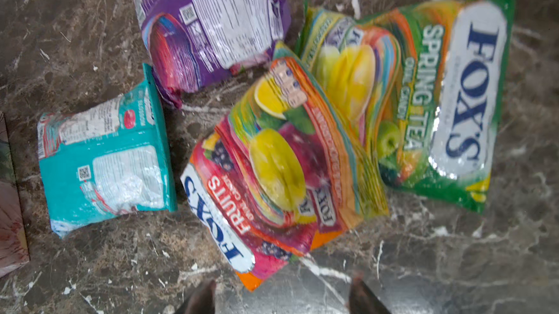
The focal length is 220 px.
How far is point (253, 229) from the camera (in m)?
0.157
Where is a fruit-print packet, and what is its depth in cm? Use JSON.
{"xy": [280, 179], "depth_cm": 14.4}
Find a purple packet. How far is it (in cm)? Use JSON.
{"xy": [212, 24], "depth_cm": 17.7}
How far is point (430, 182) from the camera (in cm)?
14.4
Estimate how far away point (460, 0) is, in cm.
16.9
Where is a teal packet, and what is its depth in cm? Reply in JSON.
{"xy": [103, 148], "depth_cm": 20.4}
